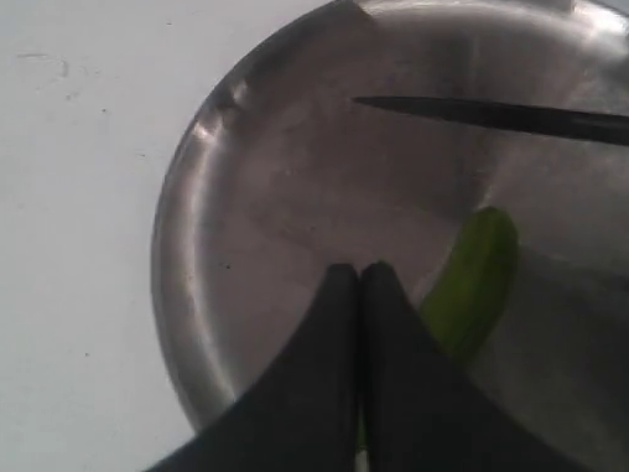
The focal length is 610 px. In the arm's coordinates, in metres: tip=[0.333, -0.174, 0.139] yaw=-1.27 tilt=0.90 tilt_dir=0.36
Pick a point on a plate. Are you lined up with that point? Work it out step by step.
Plate: at (615, 354)
Where the gripper would land if lowered vertically: (376, 405)
Error right in the image: about 0.088 m
Error up in the image: about 0.017 m
Image right, in the arm's axes = (cos(yaw), sin(yaw)) = (cos(-1.27), sin(-1.27)) = (0.296, -0.955)
Image up, in the arm's axes = (-sin(yaw), cos(yaw)) = (0.955, 0.296)
Move = error right * image right + error up * image up = 0.088 * (0.296, -0.955) + 0.017 * (0.955, 0.296) = (0.042, -0.079) m
Target = tip + move = (0.333, -0.174) + (0.042, -0.079) = (0.375, -0.253) m
Distance to move = sqrt(0.042^2 + (-0.079)^2) = 0.089 m
Lined up (within 0.02 m)? 0.089 >= 0.02, so no
